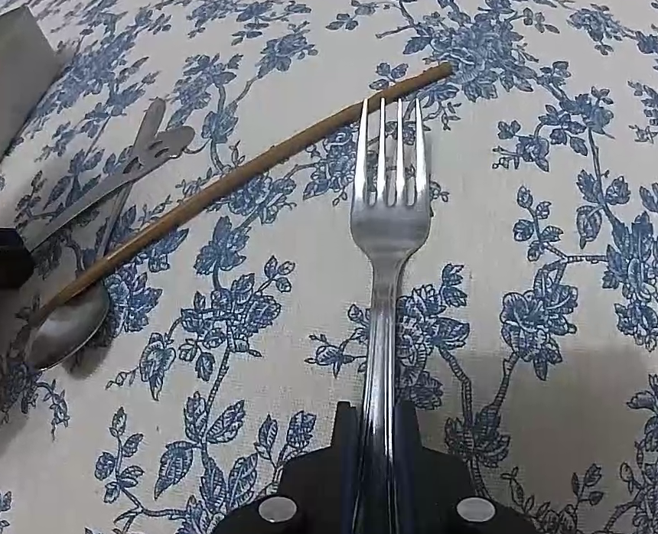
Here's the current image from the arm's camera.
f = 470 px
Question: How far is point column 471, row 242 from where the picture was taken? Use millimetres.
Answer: Approximately 152 millimetres.

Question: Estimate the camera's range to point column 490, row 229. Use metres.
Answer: Estimated at 0.153 metres.

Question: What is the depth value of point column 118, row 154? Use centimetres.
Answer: Somewhere near 20.5 centimetres.

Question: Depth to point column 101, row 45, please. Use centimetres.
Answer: Approximately 27.4 centimetres.

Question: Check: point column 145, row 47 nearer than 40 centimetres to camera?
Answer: Yes

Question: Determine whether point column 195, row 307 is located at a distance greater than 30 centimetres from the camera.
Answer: No

